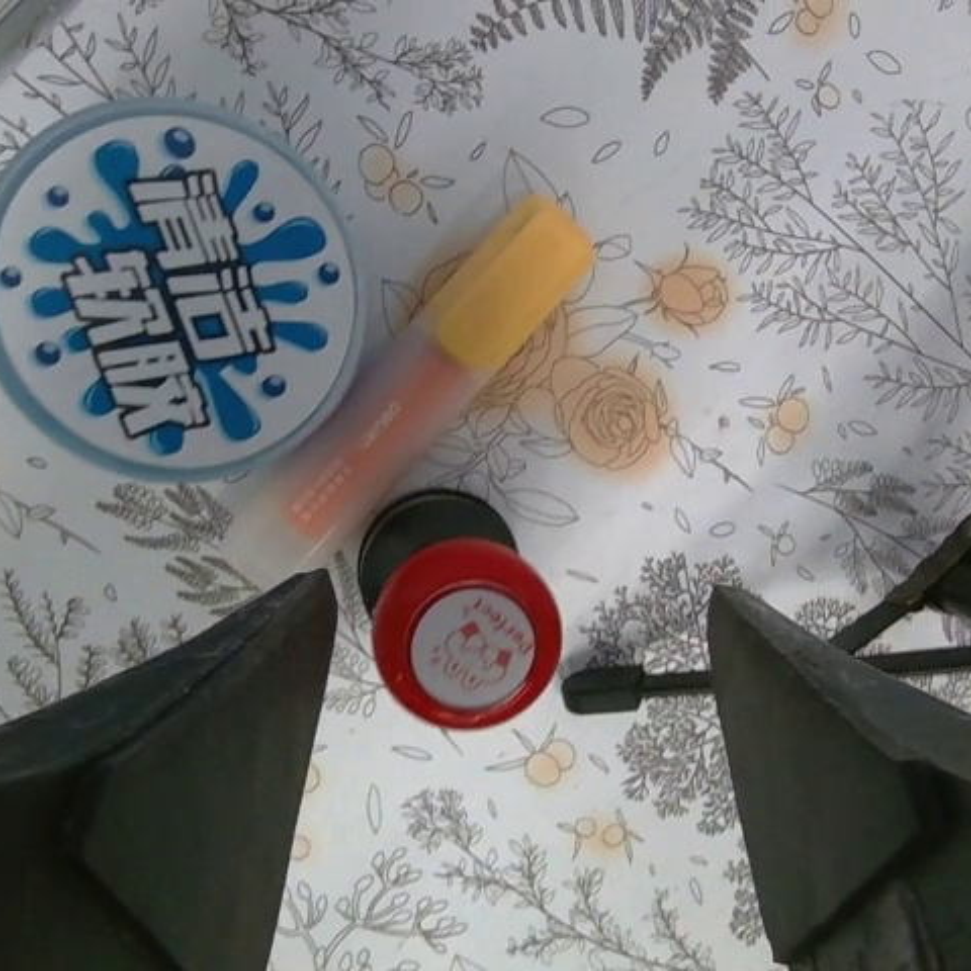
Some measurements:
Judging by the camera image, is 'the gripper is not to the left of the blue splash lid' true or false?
true
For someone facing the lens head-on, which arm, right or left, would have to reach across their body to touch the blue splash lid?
left
